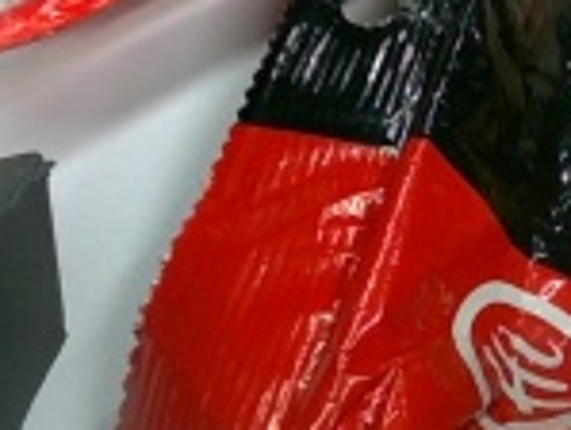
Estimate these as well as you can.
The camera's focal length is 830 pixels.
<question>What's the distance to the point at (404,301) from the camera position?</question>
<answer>109 mm.</answer>
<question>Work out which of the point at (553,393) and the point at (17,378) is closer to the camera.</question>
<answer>The point at (17,378).</answer>
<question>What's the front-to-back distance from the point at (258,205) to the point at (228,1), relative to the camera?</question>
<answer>49 mm.</answer>
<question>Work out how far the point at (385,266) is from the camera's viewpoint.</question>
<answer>109 mm.</answer>
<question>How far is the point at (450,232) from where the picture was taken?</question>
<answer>117 mm.</answer>
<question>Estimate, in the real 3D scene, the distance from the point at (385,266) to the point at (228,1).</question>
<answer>80 mm.</answer>
